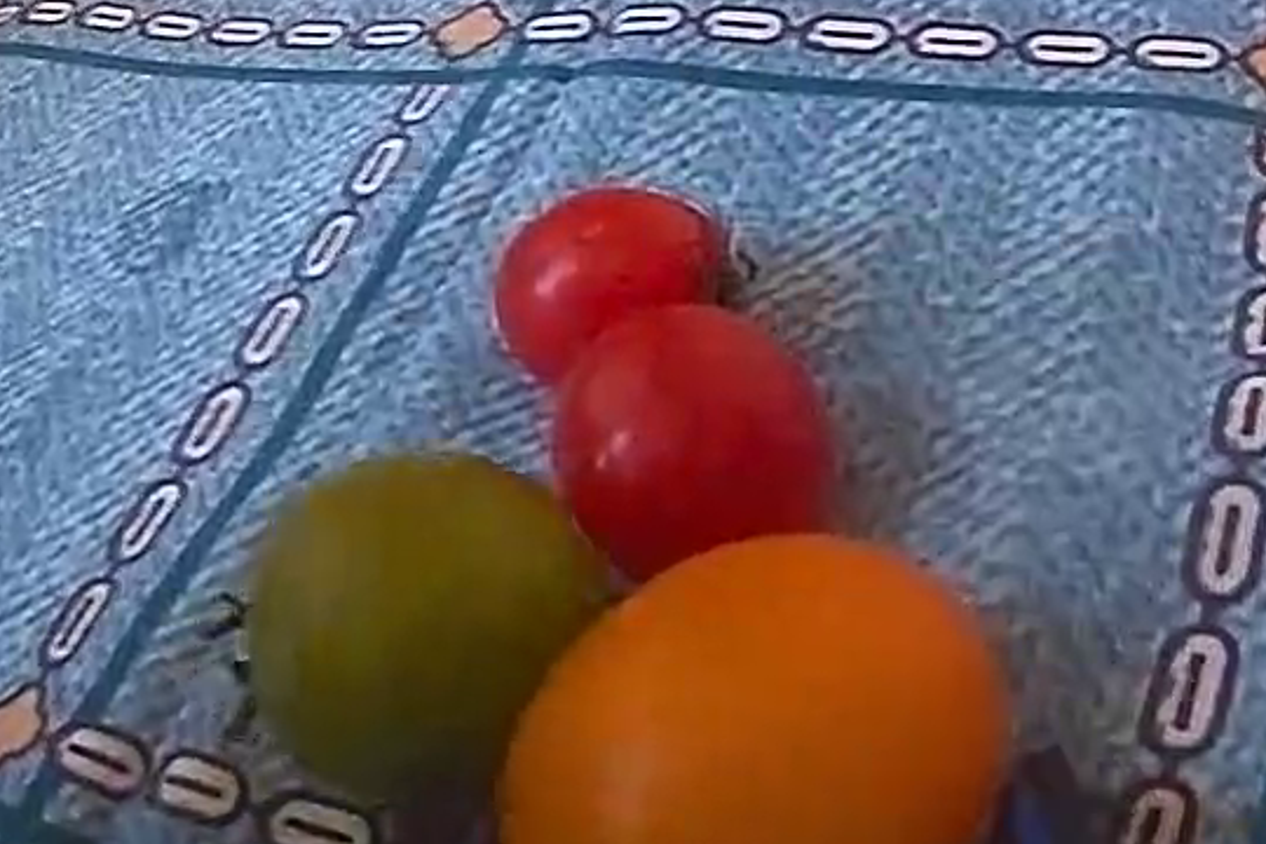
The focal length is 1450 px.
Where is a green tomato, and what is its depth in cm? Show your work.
Location: (413, 599)
Edges: (307, 766), (502, 468)
Apparent size = sqrt((502 - 307)^2 + (766 - 468)^2) = 356 px
True size: about 3.3 cm
Depth = focal length * true size / apparent size = 1450 * 3.3 / 356 = 13.4 cm
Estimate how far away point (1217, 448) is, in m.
0.147
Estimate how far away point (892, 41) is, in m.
0.204
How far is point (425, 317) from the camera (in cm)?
18.7
